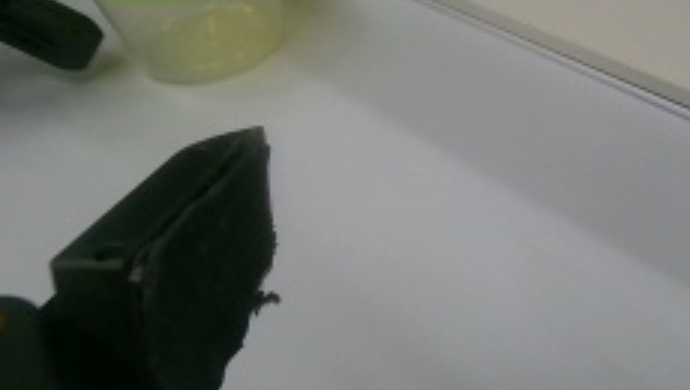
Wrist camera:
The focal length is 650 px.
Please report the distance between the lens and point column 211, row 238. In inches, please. I'd estimate 3.2 in.
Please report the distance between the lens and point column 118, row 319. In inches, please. I'd estimate 2.8 in.
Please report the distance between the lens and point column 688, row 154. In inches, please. I'd estimate 10.0 in.
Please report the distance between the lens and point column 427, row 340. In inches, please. I'd estimate 8.6 in.
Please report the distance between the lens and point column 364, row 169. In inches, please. I'd estimate 11.0 in.
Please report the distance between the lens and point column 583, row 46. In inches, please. I'd estimate 11.6 in.
